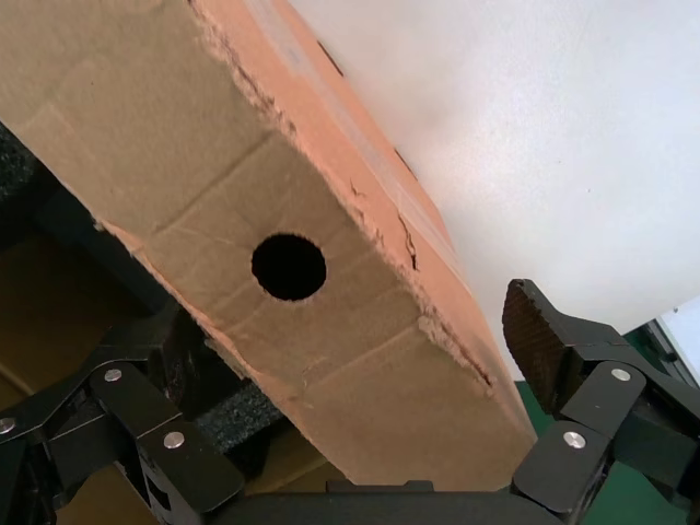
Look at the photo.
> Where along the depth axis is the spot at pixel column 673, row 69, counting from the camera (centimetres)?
That's 31.9 centimetres.
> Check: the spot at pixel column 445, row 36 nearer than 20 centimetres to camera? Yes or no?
No.
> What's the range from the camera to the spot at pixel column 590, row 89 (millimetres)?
About 323 millimetres.
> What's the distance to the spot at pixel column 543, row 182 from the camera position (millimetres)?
I'd say 350 millimetres.
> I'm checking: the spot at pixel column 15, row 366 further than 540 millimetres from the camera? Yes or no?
No.
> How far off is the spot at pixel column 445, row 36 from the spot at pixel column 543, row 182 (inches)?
It comes to 4.8 inches.
